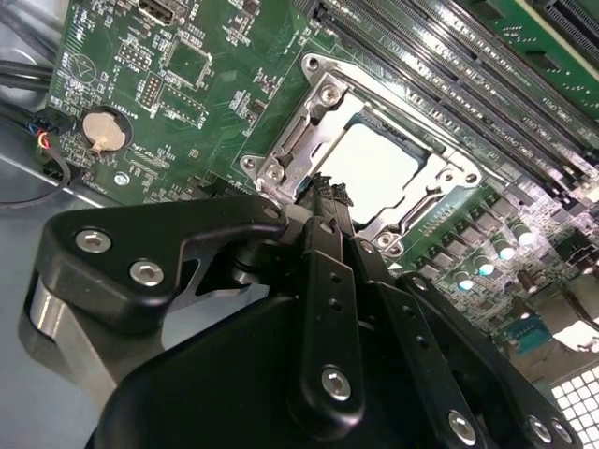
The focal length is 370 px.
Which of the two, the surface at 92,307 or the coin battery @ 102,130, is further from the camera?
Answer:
the coin battery @ 102,130
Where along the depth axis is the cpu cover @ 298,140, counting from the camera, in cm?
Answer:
17.0 cm
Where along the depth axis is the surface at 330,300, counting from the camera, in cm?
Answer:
8.4 cm
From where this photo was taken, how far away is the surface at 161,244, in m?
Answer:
0.078 m
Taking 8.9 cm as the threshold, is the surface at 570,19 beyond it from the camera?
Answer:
yep
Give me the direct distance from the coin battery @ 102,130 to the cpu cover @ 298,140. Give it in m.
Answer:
0.093 m
